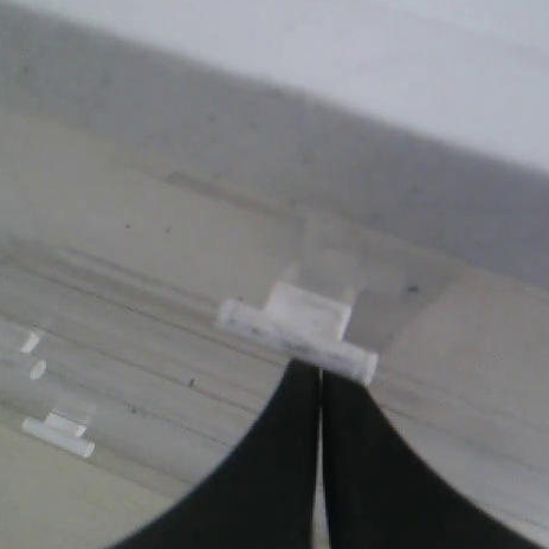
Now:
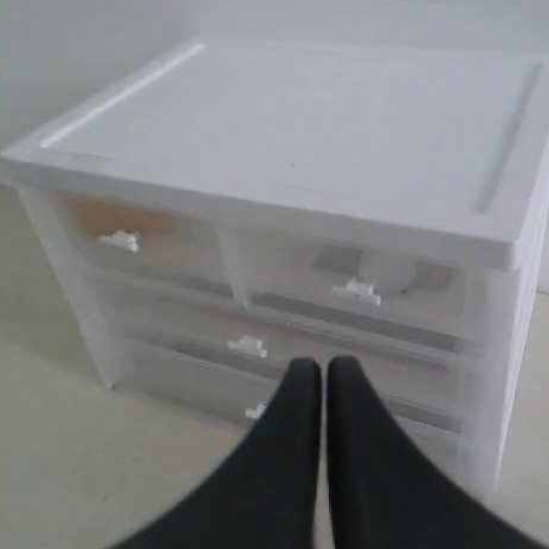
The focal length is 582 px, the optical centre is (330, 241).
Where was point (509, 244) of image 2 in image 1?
out of view
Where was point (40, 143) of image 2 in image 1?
out of view
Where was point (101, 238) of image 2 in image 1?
out of view
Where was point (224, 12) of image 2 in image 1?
out of view
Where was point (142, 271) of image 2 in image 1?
out of view
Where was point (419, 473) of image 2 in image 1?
on the gripper
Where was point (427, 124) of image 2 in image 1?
out of view
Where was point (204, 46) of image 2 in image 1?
out of view
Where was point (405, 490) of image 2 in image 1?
on the gripper
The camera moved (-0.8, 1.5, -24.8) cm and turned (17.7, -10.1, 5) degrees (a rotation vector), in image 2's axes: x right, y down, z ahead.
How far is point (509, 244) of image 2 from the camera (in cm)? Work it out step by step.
Match in image 1: out of view, so can't triangulate
Depth by eye ≈ 28.8 cm
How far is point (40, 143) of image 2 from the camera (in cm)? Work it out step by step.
Match in image 1: out of view, so can't triangulate
Depth by eye ≈ 42.9 cm
